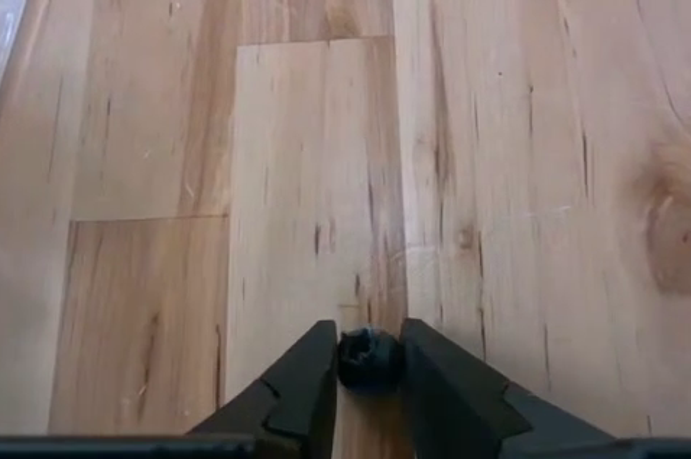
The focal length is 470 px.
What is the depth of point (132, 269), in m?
0.115
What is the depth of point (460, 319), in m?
0.105
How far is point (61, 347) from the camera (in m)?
0.114
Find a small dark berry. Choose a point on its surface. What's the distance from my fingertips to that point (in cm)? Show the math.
Where the fingertips would meet: at (377, 347), depth ≈ 11.0 cm
Small dark berry: at (366, 358), depth ≈ 9.7 cm
Ahead = object depth − fingertip depth = 9.7 − 11.0 = -1.3 cm
Right of the fingertips ≈ -0.3 cm
Down from the fingertips ≈ 0.0 cm
Straight-line distance = √(ahead² + right² + down²) = √((-1.3)² + (-0.3)² + 0.0²) = 1.3 cm
